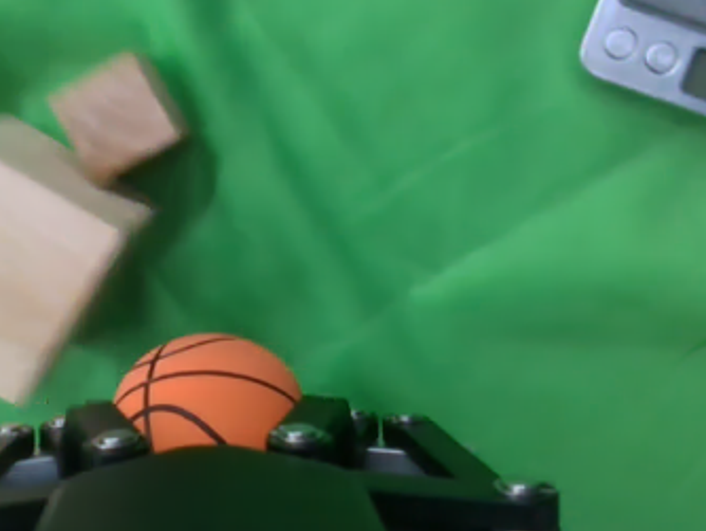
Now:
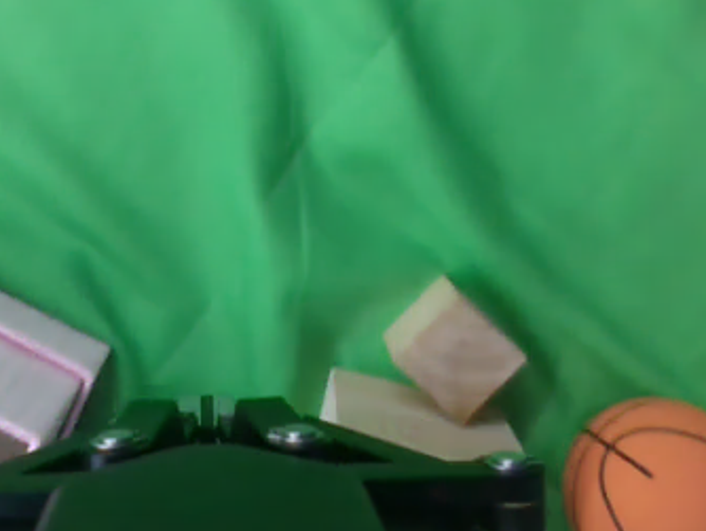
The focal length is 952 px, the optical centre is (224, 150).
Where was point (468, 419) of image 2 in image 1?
[107, 182]
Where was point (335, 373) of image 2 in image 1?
[6, 119]
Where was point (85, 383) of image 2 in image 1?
out of view
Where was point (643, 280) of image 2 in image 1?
[338, 118]
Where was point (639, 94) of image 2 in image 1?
out of view
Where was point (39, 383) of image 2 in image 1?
out of view
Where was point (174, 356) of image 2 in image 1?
out of view
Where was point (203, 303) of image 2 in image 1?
out of view
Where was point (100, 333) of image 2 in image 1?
out of view
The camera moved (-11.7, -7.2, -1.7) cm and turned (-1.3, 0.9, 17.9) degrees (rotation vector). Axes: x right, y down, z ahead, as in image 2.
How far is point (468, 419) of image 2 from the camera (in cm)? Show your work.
In image 1: (107, 182)
Lens distortion: small
With the camera's turn undone = (107, 182) rotated by (1.3, -0.9, -17.9) degrees = (104, 198)
Disparity in x = 104 - 468 = -364 px
Pixels from centre = 104 - 224 = -120 px
Depth = (focal length * move right - pixels from centre * move ahead) / disparity = (952 * (-11.7) - (-120) * (-1.7)) / (-364) = (-11138.4 - 204) / (-364) = -11342.4 / (-364) = 31.2 cm
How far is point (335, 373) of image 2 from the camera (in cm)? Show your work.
In image 1: (6, 119)
Lens distortion: small
With the camera's turn undone = (6, 119) rotated by (1.3, -0.9, -17.9) degrees = (-12, 169)
Disparity in x = -12 - 335 = -347 px
Pixels from centre = -12 - 224 = -236 px
Depth = (focal length * move right - pixels from centre * move ahead) / disparity = (952 * (-11.7) - (-236) * (-1.7)) / (-347) = (-11138.4 - 401.2) / (-347) = -11539.6 / (-347) = 33.3 cm
